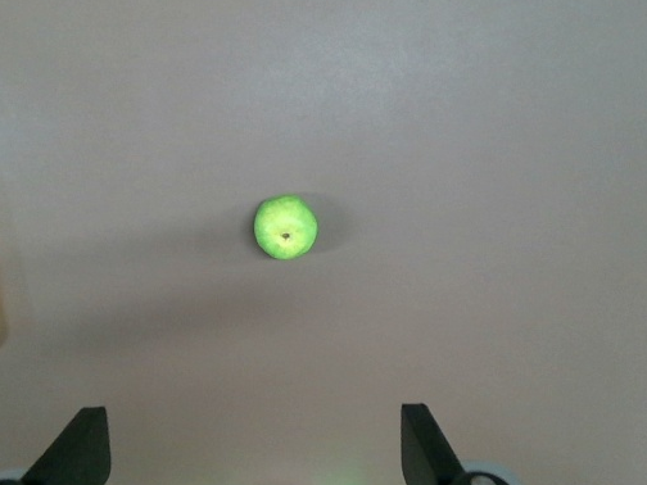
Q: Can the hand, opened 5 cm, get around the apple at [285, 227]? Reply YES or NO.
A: NO
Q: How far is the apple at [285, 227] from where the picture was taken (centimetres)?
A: It's about 58.0 cm away.
